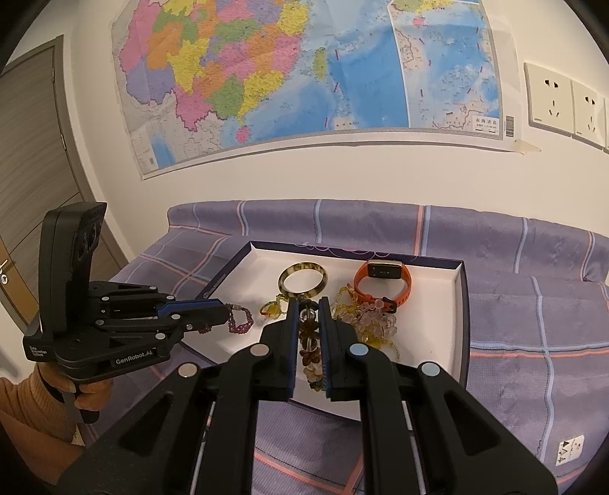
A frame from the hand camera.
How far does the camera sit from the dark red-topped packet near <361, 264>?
I'd need a view that shows the dark red-topped packet, and this one doesn't.
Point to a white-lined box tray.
<438, 324>
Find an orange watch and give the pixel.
<383, 280>
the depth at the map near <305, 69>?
Its depth is about 0.262 m.
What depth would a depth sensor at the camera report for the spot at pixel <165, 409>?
That's 0.046 m.
